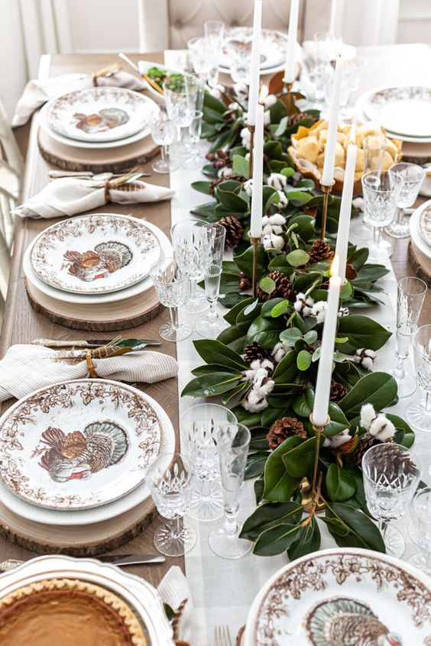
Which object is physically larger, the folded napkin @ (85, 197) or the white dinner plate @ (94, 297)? the folded napkin
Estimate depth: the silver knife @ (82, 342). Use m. 2.23 m
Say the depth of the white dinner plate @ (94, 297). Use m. 2.32 m
